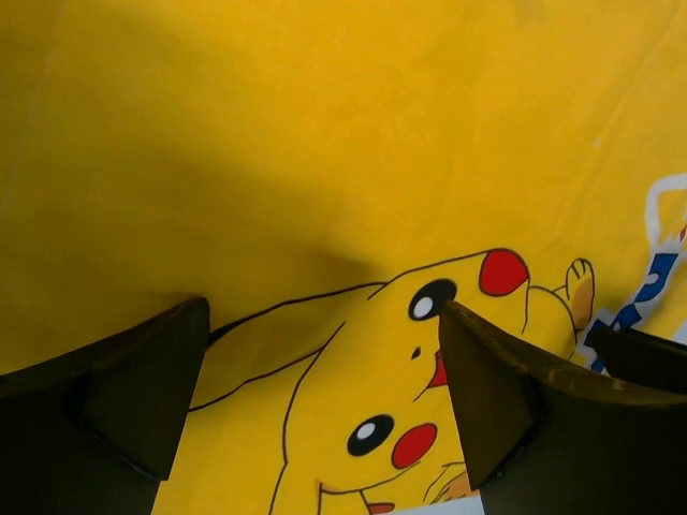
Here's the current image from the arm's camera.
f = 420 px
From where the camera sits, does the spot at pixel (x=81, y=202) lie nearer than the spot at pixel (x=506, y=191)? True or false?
true
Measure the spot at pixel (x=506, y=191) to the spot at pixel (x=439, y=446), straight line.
174 mm
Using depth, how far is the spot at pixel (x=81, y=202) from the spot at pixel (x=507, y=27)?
156 mm
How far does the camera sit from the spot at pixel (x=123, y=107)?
108 mm
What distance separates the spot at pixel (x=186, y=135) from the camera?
118 mm
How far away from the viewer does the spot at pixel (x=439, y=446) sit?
274 mm
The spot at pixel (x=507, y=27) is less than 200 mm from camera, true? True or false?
true
